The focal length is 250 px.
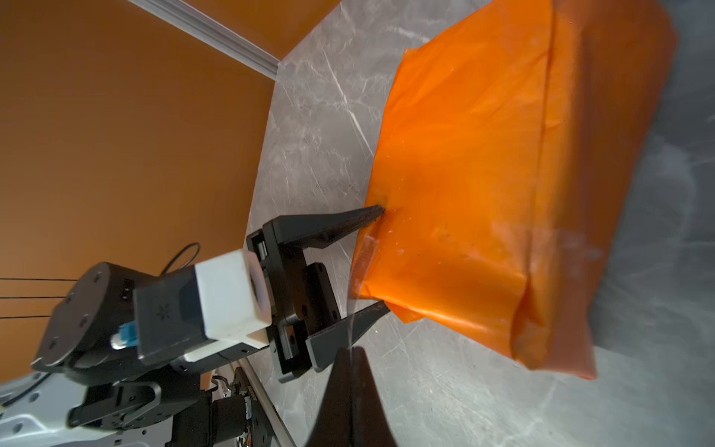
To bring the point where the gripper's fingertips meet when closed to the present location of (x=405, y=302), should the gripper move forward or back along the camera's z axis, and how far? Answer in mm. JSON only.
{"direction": "forward", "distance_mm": 48}

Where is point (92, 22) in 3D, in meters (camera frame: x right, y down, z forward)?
(-0.559, -0.396, 0.542)

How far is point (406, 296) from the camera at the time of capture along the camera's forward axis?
144mm

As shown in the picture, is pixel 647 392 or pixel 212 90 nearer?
pixel 647 392

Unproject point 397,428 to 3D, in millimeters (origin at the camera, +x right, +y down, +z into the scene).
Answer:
(46, 189, 242)

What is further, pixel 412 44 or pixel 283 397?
pixel 283 397

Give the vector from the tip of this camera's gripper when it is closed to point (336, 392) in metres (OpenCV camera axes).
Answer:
(-0.005, -0.005, -0.024)

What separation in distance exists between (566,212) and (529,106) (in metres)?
0.05

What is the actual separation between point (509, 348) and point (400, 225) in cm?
9.0

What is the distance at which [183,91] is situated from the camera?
64.2cm

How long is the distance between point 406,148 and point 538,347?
0.432 ft

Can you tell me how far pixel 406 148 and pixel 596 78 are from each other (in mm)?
101

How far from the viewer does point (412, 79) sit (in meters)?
0.19

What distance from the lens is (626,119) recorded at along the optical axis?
132 millimetres

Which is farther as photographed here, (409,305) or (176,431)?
(176,431)

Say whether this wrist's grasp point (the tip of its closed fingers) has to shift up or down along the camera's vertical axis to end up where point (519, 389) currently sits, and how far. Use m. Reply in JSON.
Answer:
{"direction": "down", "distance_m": 0.061}

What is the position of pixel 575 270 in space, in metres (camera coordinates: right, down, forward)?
(0.100, 0.021, 0.111)

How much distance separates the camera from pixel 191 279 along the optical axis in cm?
10.7

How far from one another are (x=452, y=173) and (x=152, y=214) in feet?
2.34

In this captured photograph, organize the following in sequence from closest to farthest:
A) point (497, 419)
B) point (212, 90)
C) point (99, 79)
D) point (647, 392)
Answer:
point (647, 392)
point (497, 419)
point (99, 79)
point (212, 90)

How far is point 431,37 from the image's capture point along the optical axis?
293mm

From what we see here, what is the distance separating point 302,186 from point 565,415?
1.427 feet

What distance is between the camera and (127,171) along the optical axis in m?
0.58

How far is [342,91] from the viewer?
0.43 meters

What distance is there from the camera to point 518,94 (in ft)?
0.42

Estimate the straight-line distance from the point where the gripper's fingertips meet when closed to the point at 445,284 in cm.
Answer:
6.4

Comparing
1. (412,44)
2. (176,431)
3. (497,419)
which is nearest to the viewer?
(497,419)
